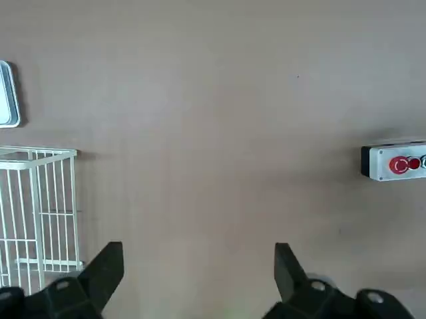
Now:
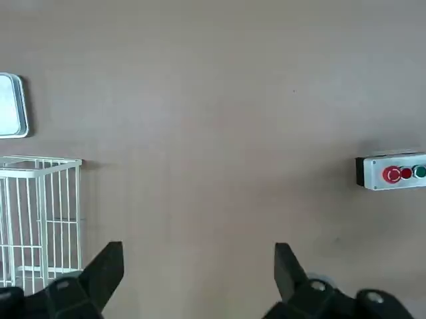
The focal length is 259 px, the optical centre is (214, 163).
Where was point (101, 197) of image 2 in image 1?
[97, 188]
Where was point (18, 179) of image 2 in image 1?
[9, 170]
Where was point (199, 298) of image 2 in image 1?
[199, 290]
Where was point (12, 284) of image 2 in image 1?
[9, 276]
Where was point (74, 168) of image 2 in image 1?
[68, 159]
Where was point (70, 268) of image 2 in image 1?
[67, 261]
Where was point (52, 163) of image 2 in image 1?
[45, 154]
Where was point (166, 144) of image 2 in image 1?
[163, 134]
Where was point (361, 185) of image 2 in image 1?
[366, 175]
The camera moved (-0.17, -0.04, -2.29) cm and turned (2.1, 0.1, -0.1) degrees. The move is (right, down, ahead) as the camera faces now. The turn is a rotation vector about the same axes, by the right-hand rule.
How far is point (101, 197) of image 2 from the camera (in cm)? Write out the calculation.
In image 1: (97, 188)
Lens distortion: small
Corrected for the turn = (97, 188) rotated by (-2.1, -0.1, 0.1) degrees = (96, 197)
Parallax in x = 96 − 101 = -5 px, too small to triangulate
Depth ≈ 65.1 cm
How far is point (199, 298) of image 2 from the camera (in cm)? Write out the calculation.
In image 1: (199, 290)
Lens distortion: small
Corrected for the turn = (199, 290) rotated by (-2.1, -0.1, 0.1) degrees = (198, 302)
Parallax in y = 302 − 298 = 4 px, too small to triangulate
Depth ≈ 68.5 cm
